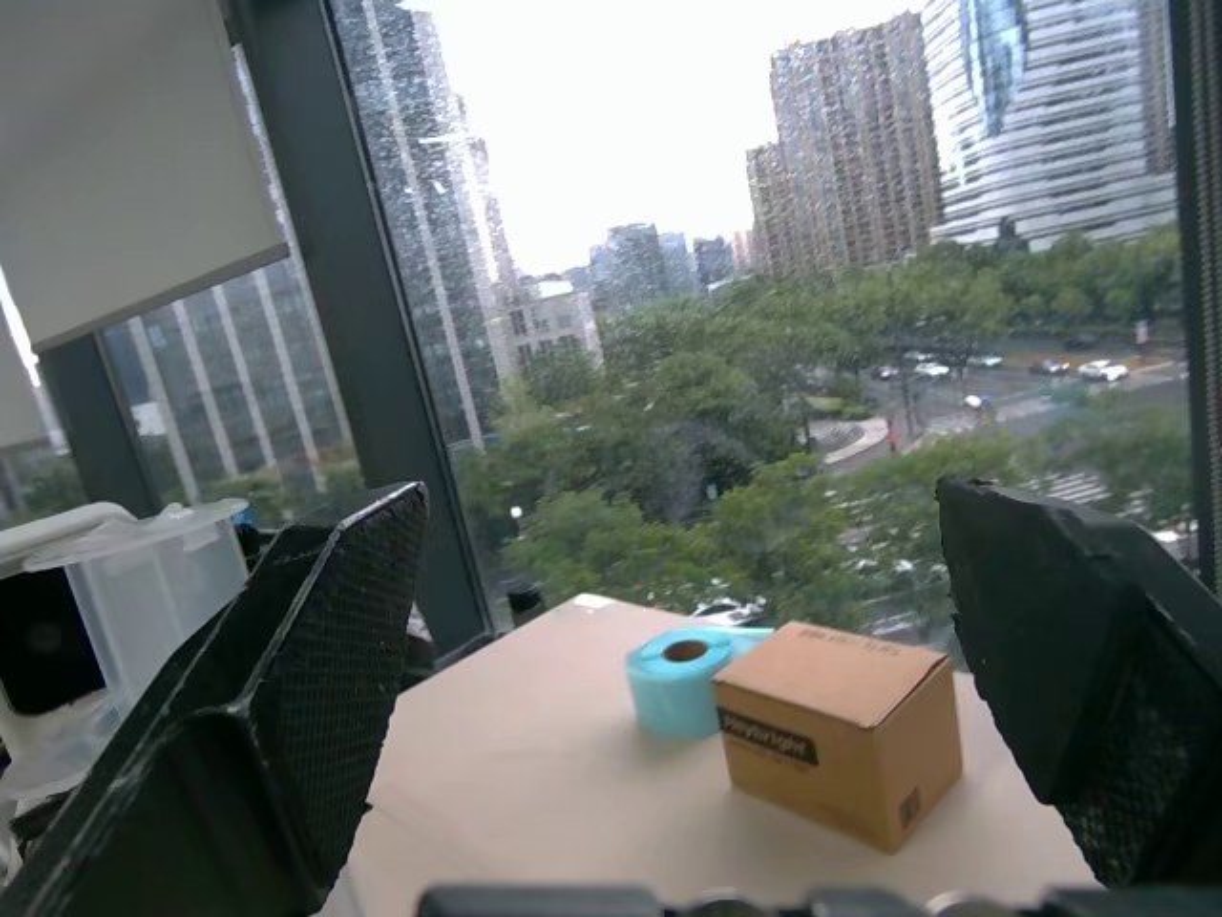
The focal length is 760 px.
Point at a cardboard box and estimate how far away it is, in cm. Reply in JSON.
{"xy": [841, 726], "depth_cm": 42.3}
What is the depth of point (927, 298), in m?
0.860
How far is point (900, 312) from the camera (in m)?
0.881
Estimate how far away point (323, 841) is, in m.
0.068
